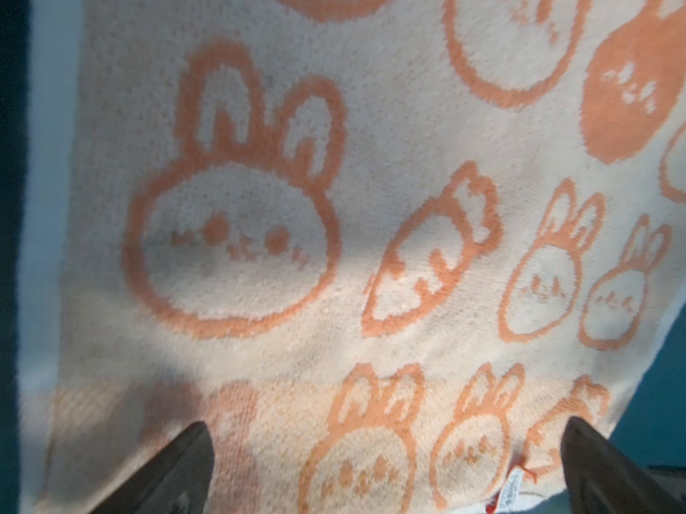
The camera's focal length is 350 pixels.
[request] Work out how far left or right the towel @ [410, 130] is from the claw. [m]
[reply] Right 0.008 m
[request] Report the distance the towel @ [410, 130] lies ahead of the fingertips along the gripper's heading.
Options: 0.004 m | 0.016 m | 0.032 m | 0.008 m
[reply] 0.032 m
[request] Give the vertical distance between the gripper's pointing direction and the towel @ [410, 130] in the hand-mounted camera view.
Options: up 0.065 m | down 0.065 m
[reply] up 0.065 m
